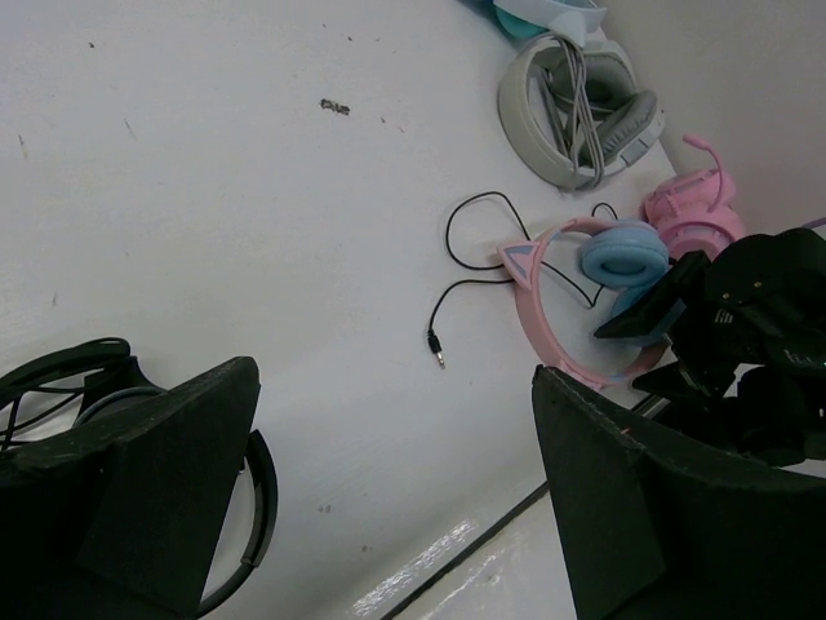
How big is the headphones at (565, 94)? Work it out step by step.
True span ≈ 18.1 cm
Edge pixels: (528, 43), (620, 171)
Span in the image = √((620 - 528)² + (171 - 43)²) = 158 px
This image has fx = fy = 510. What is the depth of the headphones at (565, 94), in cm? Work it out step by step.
Depth = focal length · true span / span in the image = 510 · 18.1 / 158 = 58.4 cm
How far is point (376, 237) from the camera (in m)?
0.437
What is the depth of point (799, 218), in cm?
68.8
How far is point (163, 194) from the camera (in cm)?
35.0
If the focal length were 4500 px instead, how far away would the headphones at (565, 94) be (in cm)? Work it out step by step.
Depth = focal length · true span / span in the image = 4500 · 18.1 / 158 = 515.5 cm
